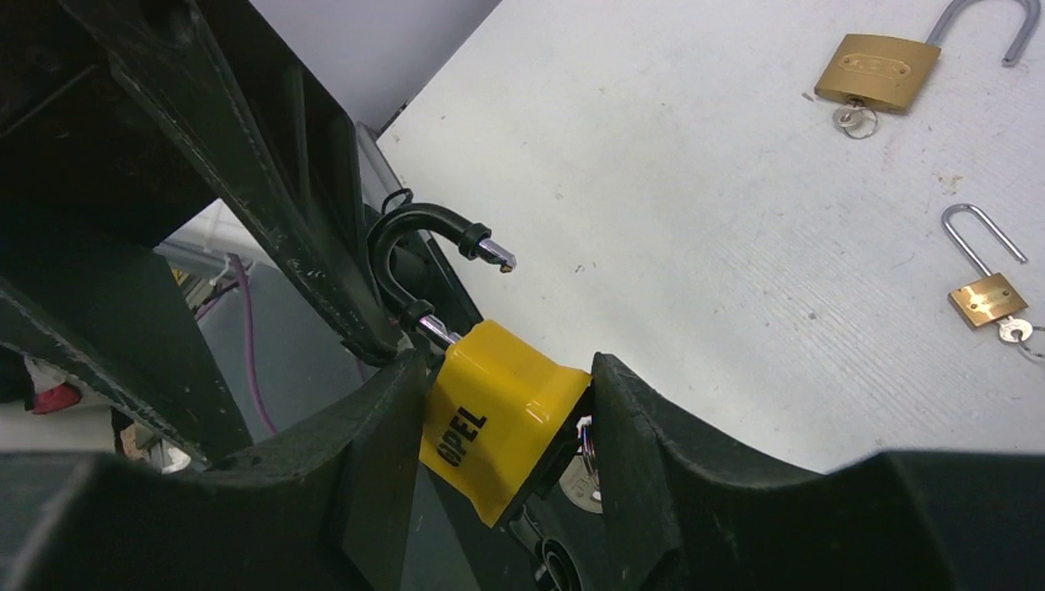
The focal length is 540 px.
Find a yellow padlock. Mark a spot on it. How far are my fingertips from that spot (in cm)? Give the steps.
Where the fingertips would meet: pixel (507, 360), depth ≈ 14.9 cm
Yellow padlock: pixel (502, 400), depth ≈ 12.9 cm
Forward = object depth - fingertip depth = 12.9 - 14.9 = -2.0 cm
Right of the fingertips ≈ -0.1 cm
Down from the fingertips ≈ 0.7 cm
Straight-line distance = √(forward² + right² + down²) = √((-2.0)² + (-0.1)² + 0.7²) = 2.1 cm
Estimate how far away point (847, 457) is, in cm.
35.8
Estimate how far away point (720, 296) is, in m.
0.431
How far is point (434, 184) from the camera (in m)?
0.643
